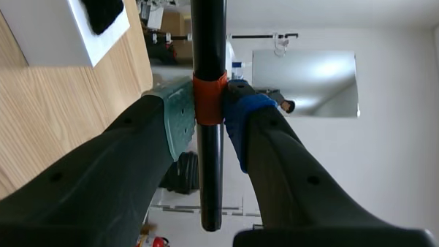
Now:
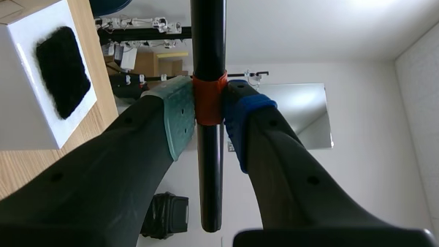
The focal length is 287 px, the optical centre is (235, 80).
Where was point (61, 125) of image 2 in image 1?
[94, 42]
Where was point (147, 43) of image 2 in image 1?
[173, 2]
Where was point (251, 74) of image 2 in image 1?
[280, 36]
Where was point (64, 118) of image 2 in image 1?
[97, 35]
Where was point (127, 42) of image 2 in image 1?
[154, 1]
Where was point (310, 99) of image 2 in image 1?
[339, 67]
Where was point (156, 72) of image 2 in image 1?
[182, 32]
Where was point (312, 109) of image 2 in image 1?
[340, 79]
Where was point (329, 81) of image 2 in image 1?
[360, 49]
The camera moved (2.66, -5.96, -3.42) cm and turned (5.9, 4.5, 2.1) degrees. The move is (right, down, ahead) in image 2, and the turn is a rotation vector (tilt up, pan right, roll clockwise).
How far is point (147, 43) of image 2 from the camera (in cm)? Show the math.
Same point in image 1: (173, 2)
Lens distortion: small
Corrected for the turn = (173, 2) rotated by (-5.9, -4.5, -2.1) degrees = (148, 34)
Parallax in y = 34 − 43 = -9 px, too small to triangulate
Estimated depth ≈ 206.6 cm
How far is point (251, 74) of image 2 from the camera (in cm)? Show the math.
Same point in image 1: (280, 36)
Lens distortion: small
Corrected for the turn = (280, 36) rotated by (-5.9, -4.5, -2.1) degrees = (256, 65)
Parallax in y = 65 − 74 = -9 px, too small to triangulate
Estimated depth ≈ 183.3 cm
